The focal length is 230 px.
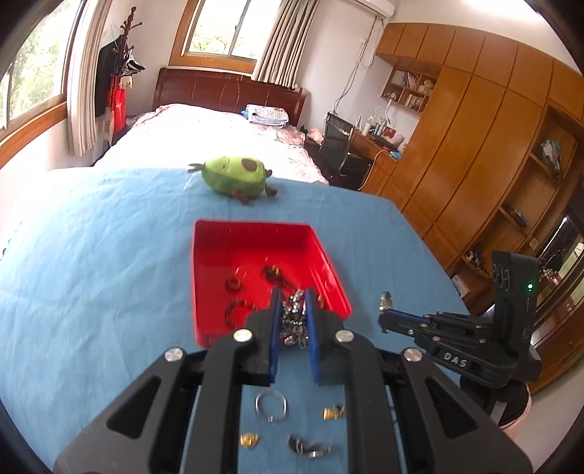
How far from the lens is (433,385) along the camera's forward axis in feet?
0.160

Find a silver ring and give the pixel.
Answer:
(271,405)

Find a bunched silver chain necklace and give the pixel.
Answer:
(294, 321)

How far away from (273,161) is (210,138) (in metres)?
0.604

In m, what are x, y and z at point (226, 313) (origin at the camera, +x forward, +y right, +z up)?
(0.359, -0.114, -0.124)

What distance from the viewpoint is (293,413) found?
0.876ft

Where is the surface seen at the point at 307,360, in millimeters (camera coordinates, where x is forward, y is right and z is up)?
(343, 24, -203)

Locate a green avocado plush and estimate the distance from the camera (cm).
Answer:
(235, 177), 56.3 cm

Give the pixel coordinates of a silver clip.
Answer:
[307,447]

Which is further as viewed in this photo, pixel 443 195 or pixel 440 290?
pixel 443 195

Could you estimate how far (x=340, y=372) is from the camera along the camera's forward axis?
0.064 m

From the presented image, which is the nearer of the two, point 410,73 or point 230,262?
point 230,262

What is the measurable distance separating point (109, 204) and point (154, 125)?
173.9cm

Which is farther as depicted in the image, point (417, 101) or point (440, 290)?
point (417, 101)

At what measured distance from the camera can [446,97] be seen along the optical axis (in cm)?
137.7

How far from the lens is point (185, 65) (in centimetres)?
176.7

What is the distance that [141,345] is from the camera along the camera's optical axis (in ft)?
0.858

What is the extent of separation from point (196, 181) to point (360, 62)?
306.8 cm

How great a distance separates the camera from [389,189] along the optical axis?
86.39 inches

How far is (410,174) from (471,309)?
4.722ft

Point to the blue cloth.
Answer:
[91, 255]

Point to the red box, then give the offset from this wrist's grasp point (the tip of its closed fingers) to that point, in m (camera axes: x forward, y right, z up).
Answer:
[204,277], offset (0.267, -0.166, -0.035)

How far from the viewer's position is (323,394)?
0.991 feet
